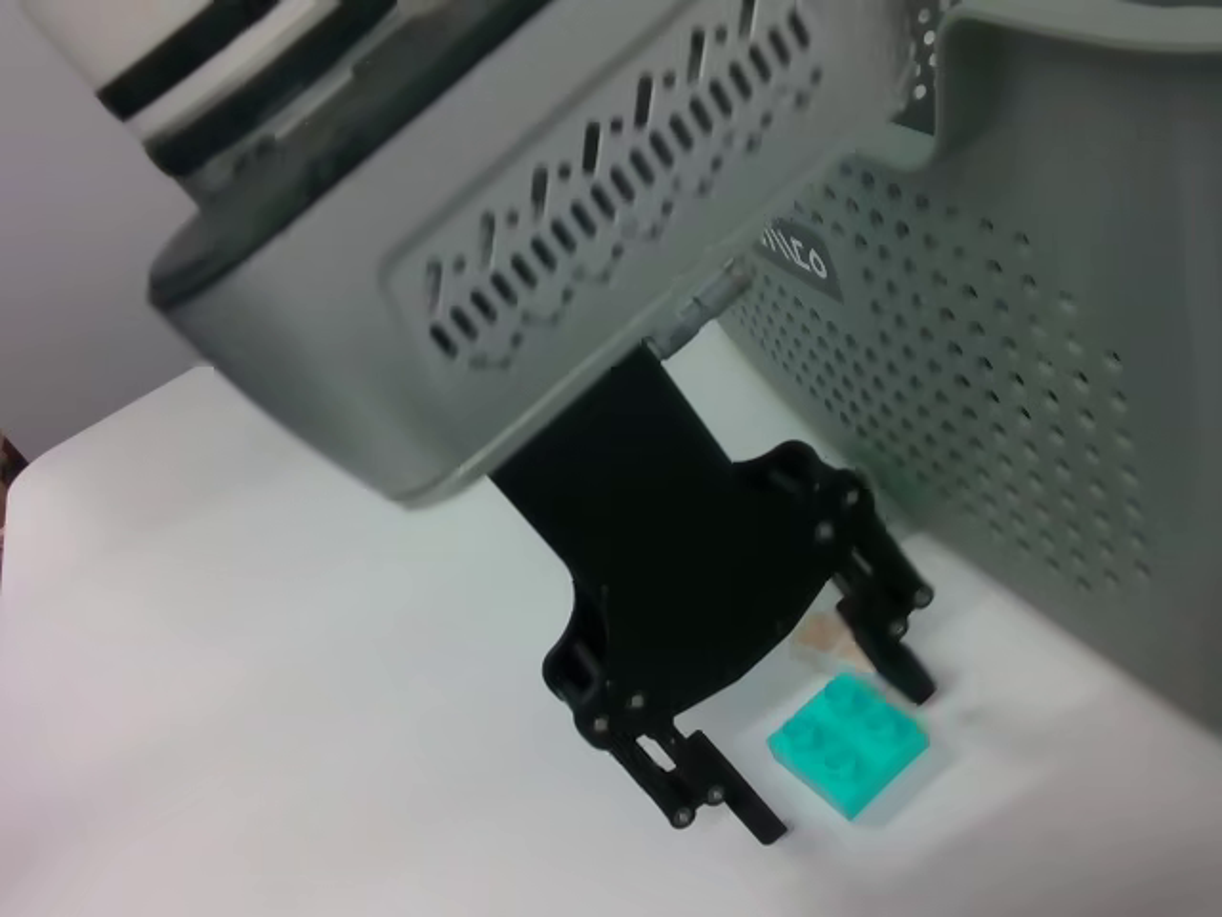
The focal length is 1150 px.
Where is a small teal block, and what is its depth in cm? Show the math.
Position in the image: (846, 744)
Endpoints: (809, 704), (889, 784)
Size in the image = √((889 - 809)² + (784 - 704)²) = 113 px
Actual size ≈ 3.1 cm
Distance = focal length · actual size / size in the image = 1150 · 3.1 / 113 = 31.5 cm
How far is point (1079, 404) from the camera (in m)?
0.242
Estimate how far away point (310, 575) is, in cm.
49.0
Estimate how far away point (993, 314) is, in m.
0.249
